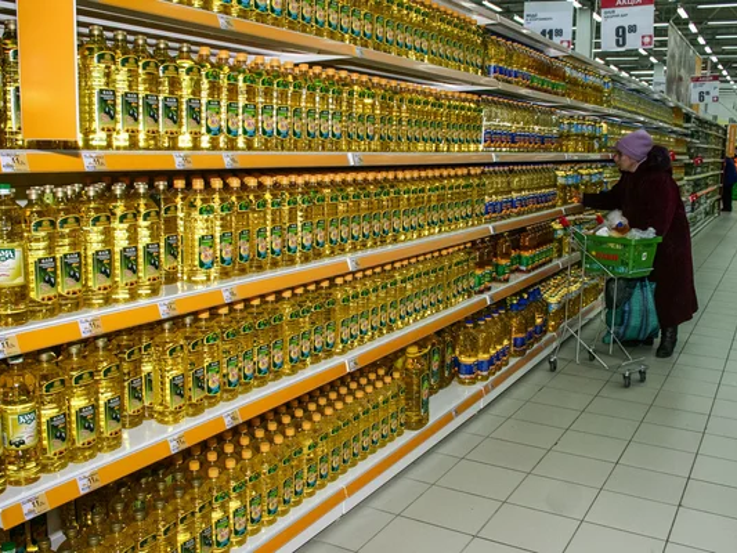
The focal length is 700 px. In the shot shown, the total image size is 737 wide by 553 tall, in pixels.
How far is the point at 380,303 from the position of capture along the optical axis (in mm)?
3773

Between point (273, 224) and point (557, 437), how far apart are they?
2515 millimetres

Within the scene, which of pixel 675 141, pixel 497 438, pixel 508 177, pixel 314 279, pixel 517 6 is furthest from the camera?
pixel 517 6

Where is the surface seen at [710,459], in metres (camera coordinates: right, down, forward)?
(2.04, 1.09, 4.17)

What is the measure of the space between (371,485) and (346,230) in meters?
1.30

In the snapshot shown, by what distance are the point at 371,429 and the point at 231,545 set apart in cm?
110

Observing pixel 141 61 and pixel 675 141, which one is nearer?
pixel 141 61

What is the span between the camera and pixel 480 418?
4.78m

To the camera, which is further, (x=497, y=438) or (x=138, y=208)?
(x=497, y=438)

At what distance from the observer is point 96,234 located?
7.28 feet

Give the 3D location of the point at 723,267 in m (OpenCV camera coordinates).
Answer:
(5.73, -0.14, 11.28)

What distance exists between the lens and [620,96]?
976cm

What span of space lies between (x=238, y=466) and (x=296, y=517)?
40cm

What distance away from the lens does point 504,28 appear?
5.16 metres

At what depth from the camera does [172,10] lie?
2237 mm

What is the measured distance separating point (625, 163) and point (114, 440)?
16.9 ft

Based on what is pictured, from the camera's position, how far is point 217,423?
258 cm

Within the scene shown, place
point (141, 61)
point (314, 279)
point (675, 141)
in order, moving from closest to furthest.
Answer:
point (141, 61), point (314, 279), point (675, 141)

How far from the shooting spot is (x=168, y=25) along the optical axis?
2680mm

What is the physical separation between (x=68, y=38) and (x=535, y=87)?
4654 mm

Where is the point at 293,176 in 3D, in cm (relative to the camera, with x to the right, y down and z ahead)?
(-34, -45, 314)

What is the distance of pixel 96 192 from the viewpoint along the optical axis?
2.31 meters
